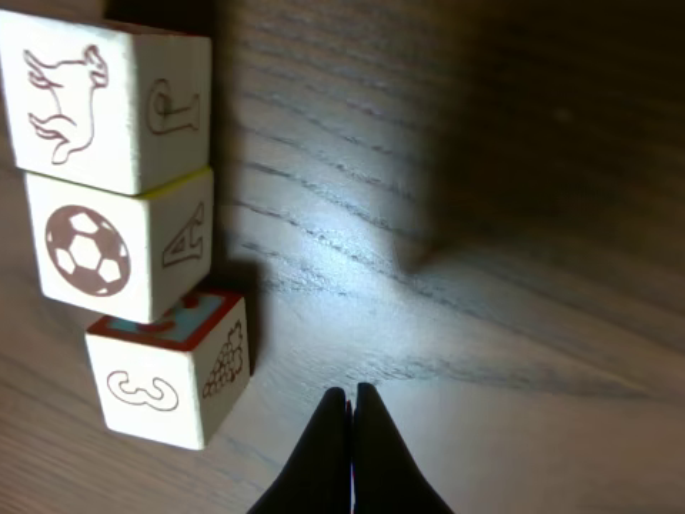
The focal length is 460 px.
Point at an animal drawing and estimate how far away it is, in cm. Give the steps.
Location: (69, 79)
Opposite edges: (66, 61), (72, 153)
Size in the image = sqrt((72 - 66)^2 + (153 - 61)^2) = 92 px
Actual size ≈ 1.7 cm
Depth = focal length * actual size / size in the image = 460 * 1.7 / 92 = 8.5 cm
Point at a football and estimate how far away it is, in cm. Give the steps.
Location: (84, 243)
Opposite edges: (51, 215), (123, 286)
Size in the image = sqrt((123 - 51)^2 + (286 - 215)^2) = 101 px
Actual size ≈ 2.1 cm
Depth = focal length * actual size / size in the image = 460 * 2.1 / 101 = 9.6 cm
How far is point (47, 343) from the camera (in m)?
0.159
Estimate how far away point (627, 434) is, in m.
0.118
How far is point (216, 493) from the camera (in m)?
0.169
